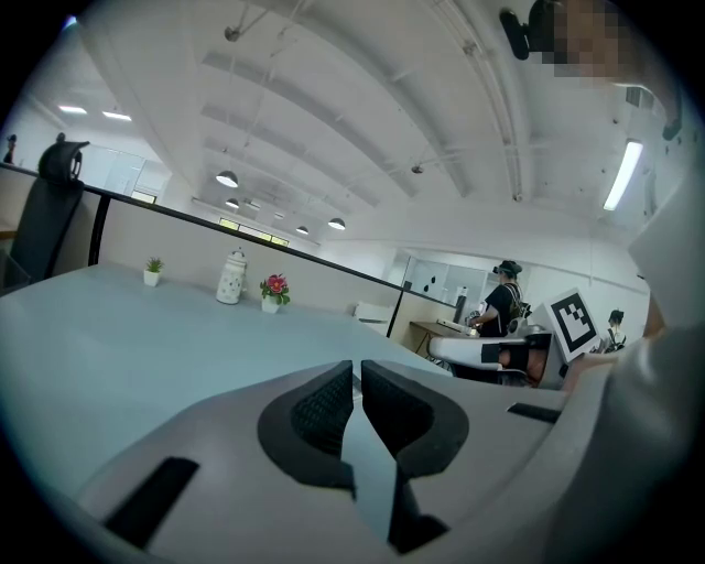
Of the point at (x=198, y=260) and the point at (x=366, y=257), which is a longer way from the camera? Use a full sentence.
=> Measured from the camera, the farther of the point at (x=198, y=260) and the point at (x=366, y=257) is the point at (x=366, y=257).
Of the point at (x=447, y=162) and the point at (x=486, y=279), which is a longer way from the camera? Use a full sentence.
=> Measured from the camera, the farther of the point at (x=447, y=162) and the point at (x=486, y=279) is the point at (x=486, y=279).
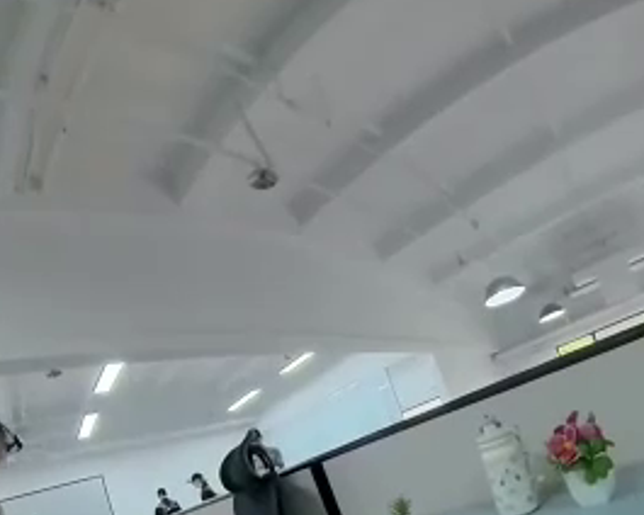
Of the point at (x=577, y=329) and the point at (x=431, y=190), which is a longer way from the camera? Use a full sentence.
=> Measured from the camera, the farther of the point at (x=577, y=329) and the point at (x=431, y=190) is the point at (x=577, y=329).
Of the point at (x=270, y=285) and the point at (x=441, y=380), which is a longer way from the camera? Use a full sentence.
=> Measured from the camera, the farther of the point at (x=270, y=285) and the point at (x=441, y=380) is the point at (x=441, y=380).
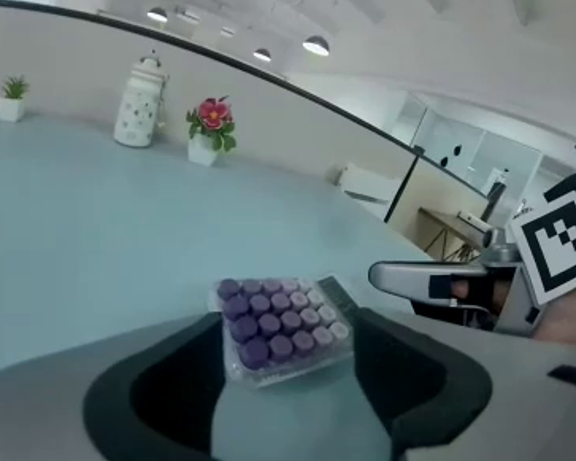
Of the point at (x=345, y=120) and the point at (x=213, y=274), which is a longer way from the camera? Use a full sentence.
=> Measured from the camera, the farther of the point at (x=345, y=120) and the point at (x=213, y=274) is the point at (x=345, y=120).
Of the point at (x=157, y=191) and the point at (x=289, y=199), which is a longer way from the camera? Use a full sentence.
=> Measured from the camera, the farther of the point at (x=157, y=191) and the point at (x=289, y=199) is the point at (x=289, y=199).
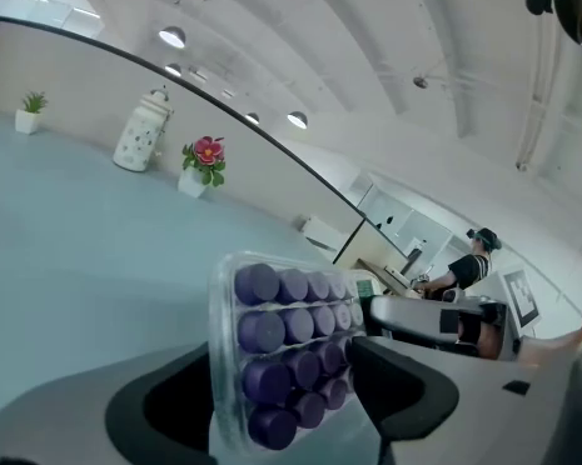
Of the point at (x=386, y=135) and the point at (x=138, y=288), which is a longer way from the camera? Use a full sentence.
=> Measured from the camera, the farther of the point at (x=386, y=135) and the point at (x=138, y=288) is the point at (x=386, y=135).
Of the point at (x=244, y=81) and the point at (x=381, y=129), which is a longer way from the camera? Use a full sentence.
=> Measured from the camera, the farther of the point at (x=244, y=81) and the point at (x=381, y=129) is the point at (x=244, y=81).
